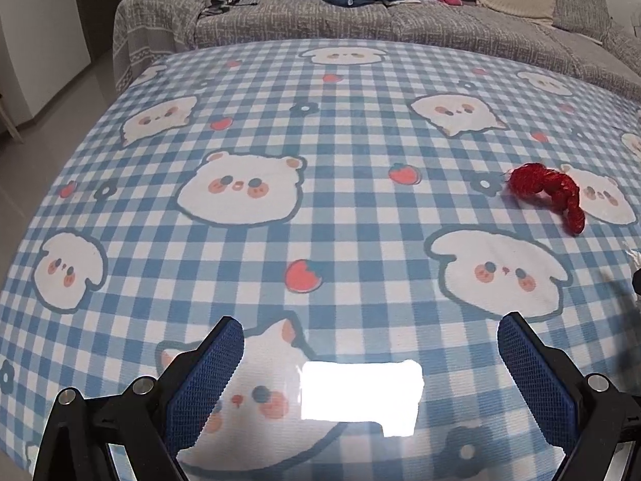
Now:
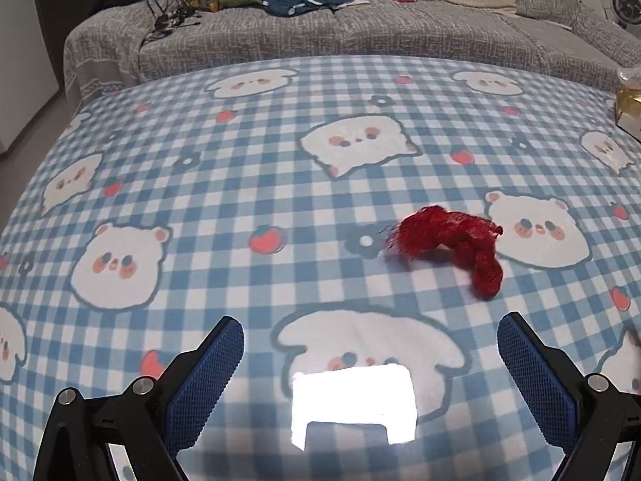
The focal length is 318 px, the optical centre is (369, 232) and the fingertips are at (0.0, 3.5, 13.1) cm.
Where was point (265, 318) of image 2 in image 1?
[417, 232]
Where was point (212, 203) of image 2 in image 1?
[343, 142]
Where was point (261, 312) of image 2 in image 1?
[412, 228]
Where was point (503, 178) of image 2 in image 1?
[570, 156]
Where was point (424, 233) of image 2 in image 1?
[532, 180]
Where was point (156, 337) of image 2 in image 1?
[303, 247]
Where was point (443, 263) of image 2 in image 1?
[541, 207]
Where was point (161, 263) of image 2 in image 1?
[300, 186]
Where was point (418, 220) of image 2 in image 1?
[525, 171]
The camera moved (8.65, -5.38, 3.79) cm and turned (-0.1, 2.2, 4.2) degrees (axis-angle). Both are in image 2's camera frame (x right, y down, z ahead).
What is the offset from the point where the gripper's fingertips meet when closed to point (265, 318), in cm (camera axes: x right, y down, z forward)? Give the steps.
Match in image 1: (417, 232)
Lens distortion: small
With the camera's turn undone = (417, 232) rotated by (0.1, -2.2, -4.2) degrees = (404, 228)
Parallax in x = 404 - 265 = 139 px
Pixels from centre = 404 - 369 = 35 px
Depth = (focal length × move right - pixels from centre × move ahead) / parallax = (318 × 8.65 - 35 × 3.79) / 139 = (2750.7 - 132.65) / 139 = 2618.05 / 139 = 18.8 cm
Right of the camera ≈ -6.5 cm
Down from the camera ≈ 5.4 cm
Offset = (right, down, depth) - fingertips = (-6.5, 5.4, 18.8) - (0.0, 3.5, 13.1) = (-6.5, 1.9, 5.7) cm
Would closing now pinch that exact spot? no
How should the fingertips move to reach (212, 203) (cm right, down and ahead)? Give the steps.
Match in image 1: (343, 142)
Lens distortion: too large to triangulate
Estimated depth ≈ 23.1 cm
Right of the camera ≈ -12.5 cm
Down from the camera ≈ -2.4 cm
Offset = (right, down, depth) - fingertips = (-12.5, -2.4, 23.1) - (0.0, 3.5, 13.1) = (-12.5, -5.9, 10.0) cm
Would closing now pinch that exact spot? no
